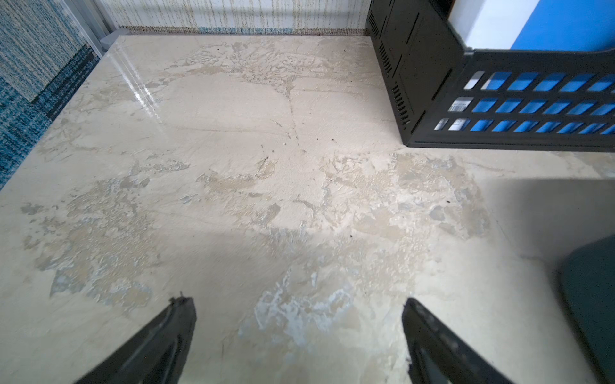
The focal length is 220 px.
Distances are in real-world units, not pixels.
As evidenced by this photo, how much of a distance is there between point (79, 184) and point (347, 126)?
0.850 feet

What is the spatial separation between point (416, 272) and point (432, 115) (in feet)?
0.410

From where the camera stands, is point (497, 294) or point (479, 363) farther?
point (497, 294)

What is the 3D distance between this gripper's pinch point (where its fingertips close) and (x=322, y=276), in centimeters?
6.4

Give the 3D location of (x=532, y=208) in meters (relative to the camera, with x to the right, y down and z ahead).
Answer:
(0.203, 0.018, 0.185)

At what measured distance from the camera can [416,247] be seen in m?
0.167

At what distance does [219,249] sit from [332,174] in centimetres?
11.4

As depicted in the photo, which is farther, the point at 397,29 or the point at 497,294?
the point at 397,29

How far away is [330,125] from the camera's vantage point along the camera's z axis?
233mm

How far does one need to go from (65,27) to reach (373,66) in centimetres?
43.1

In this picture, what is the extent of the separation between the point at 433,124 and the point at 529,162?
10.9 centimetres

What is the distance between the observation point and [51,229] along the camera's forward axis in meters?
0.171

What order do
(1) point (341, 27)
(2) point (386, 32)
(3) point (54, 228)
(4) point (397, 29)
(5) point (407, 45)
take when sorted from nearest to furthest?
(3) point (54, 228)
(5) point (407, 45)
(4) point (397, 29)
(2) point (386, 32)
(1) point (341, 27)

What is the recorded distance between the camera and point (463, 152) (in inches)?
8.48

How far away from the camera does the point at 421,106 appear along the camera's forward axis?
0.192 metres

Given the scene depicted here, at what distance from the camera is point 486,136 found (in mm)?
208

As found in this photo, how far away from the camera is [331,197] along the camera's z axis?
18.9 centimetres

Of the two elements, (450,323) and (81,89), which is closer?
(450,323)

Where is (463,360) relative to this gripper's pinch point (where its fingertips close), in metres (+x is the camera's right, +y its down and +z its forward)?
(0.050, -0.001, -0.030)

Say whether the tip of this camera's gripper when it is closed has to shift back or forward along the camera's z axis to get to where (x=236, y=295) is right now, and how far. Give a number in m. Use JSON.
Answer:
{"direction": "forward", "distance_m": 0.054}

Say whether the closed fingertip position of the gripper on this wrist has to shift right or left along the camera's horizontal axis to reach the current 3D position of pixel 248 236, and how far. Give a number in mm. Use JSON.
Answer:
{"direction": "left", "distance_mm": 40}

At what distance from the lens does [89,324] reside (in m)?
0.139

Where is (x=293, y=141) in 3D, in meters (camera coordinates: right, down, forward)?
(-0.005, -0.043, 0.221)

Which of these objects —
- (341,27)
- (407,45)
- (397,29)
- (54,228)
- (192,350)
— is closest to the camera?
(192,350)

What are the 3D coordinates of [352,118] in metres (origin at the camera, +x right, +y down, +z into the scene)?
(0.060, -0.071, 0.239)

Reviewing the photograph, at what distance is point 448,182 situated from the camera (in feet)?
0.648

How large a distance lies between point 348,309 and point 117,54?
0.410 m
